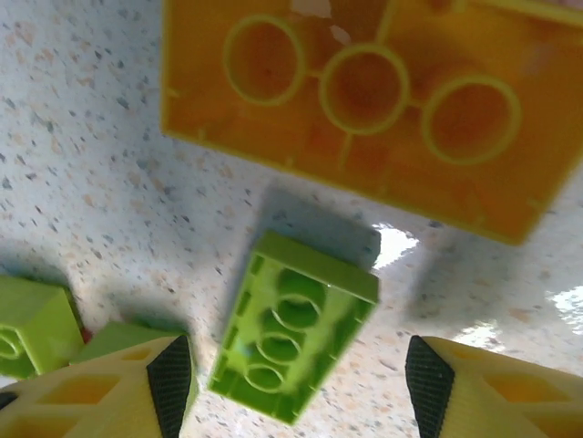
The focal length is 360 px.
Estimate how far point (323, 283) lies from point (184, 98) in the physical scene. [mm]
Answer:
52 mm
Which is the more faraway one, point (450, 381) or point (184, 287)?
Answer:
point (184, 287)
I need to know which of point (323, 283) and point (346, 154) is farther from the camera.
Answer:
point (323, 283)
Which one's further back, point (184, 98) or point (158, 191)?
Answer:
point (158, 191)
